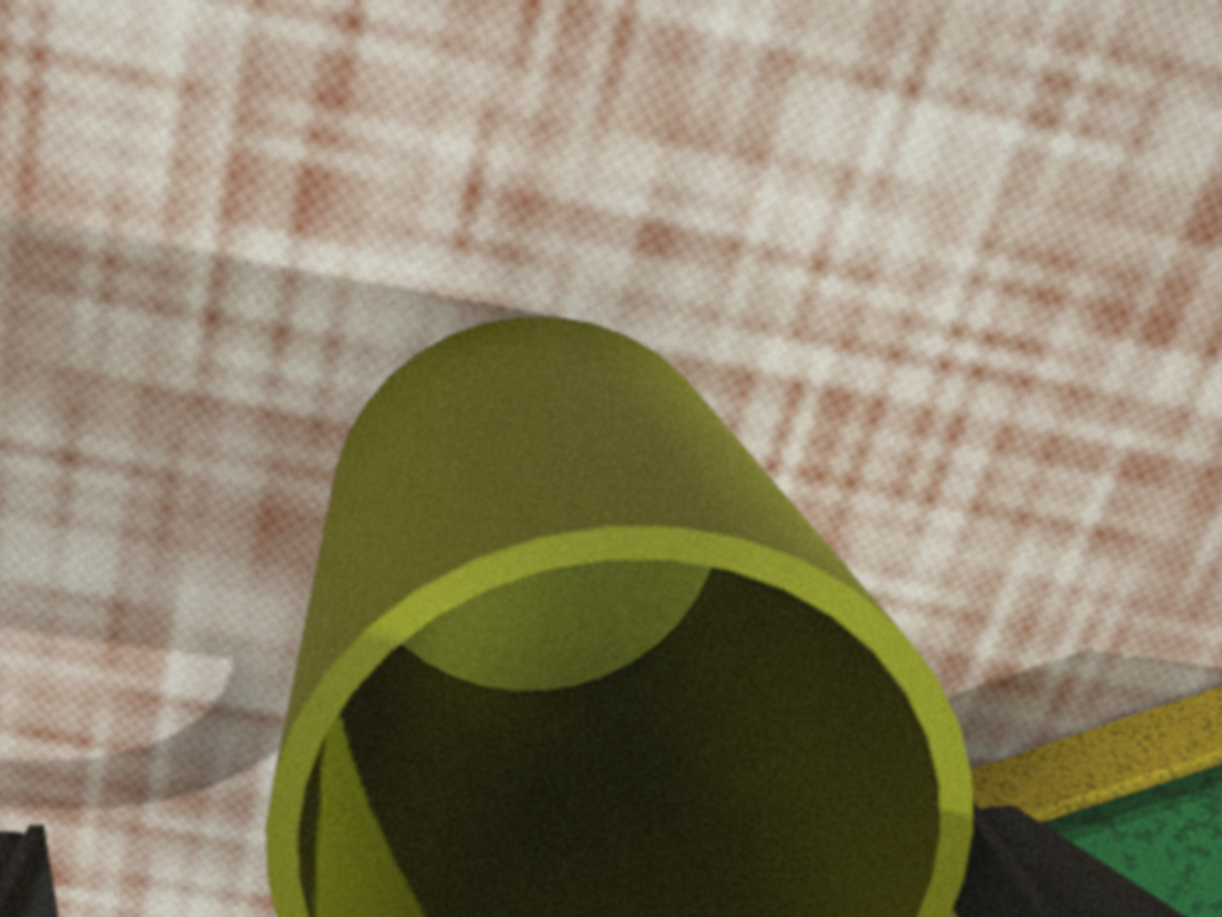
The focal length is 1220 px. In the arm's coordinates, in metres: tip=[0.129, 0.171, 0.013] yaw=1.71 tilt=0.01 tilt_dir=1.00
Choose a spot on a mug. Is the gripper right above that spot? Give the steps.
Mug: pixel (598, 717)
Going straight down, the gripper lands at: (469, 568)
Gap right in the picture ~ 0.019 m
Gap up in the picture ~ -0.021 m
Picture right, in the arm's axes = (cos(yaw), sin(yaw)) = (cos(1.71), sin(1.71)) = (-0.139, 0.990)
Picture up, in the arm's axes = (-sin(yaw), cos(yaw)) = (-0.990, -0.139)
Move = gap right * picture right + gap up * picture up = 0.019 * (-0.139, 0.990) + (-0.021) * (-0.990, -0.139) = (0.018, 0.022) m
New position = tip + move = (0.129, 0.171) + (0.018, 0.022) = (0.147, 0.193) m
Distance to move = sqrt(0.018**2 + 0.022**2) = 0.028 m
Lined up (within 0.02 m)? 0.028 >= 0.02, so no
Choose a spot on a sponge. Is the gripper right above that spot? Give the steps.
Sponge: pixel (1197, 824)
Going straight down, the gripper lands at: (469, 568)
Gap right in the picture ~ 0.114 m
Gap up in the picture ~ -0.039 m
Picture right, in the arm's axes = (cos(yaw), sin(yaw)) = (cos(1.71), sin(1.71)) = (-0.139, 0.990)
Picture up, in the arm's axes = (-sin(yaw), cos(yaw)) = (-0.990, -0.139)
Move = gap right * picture right + gap up * picture up = 0.114 * (-0.139, 0.990) + (-0.039) * (-0.990, -0.139) = (0.023, 0.118) m
New position = tip + move = (0.129, 0.171) + (0.023, 0.118) = (0.152, 0.289) m
Distance to move = sqrt(0.023**2 + 0.118**2) = 0.120 m
Lined up (within 0.02 m)? 0.120 >= 0.02, so no
